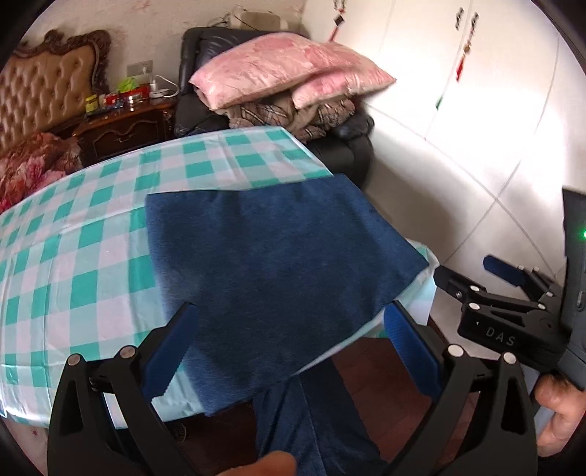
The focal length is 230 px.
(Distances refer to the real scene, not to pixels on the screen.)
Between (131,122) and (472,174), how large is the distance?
4.921 ft

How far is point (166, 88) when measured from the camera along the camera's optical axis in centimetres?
91.2

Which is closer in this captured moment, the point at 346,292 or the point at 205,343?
the point at 205,343

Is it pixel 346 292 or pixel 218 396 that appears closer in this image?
pixel 218 396

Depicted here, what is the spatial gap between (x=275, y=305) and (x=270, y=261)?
0.177 feet

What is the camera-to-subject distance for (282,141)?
52.6 cm

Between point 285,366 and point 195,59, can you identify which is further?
point 195,59

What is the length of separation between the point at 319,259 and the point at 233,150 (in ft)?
1.109

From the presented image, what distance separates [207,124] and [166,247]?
0.581 m

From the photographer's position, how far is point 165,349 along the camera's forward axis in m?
0.070

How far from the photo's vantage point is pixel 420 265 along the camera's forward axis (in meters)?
0.288

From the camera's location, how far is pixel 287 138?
54.3cm

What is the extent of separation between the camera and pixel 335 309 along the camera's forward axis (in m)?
0.228

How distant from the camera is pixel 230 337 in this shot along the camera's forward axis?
192 mm

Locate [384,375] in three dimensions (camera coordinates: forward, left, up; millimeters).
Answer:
(801, -405, -591)

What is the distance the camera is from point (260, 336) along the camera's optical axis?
7.78 inches

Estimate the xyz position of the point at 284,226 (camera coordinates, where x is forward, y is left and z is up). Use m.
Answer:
(0.294, 0.010, 0.019)

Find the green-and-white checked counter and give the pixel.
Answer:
[73,256]
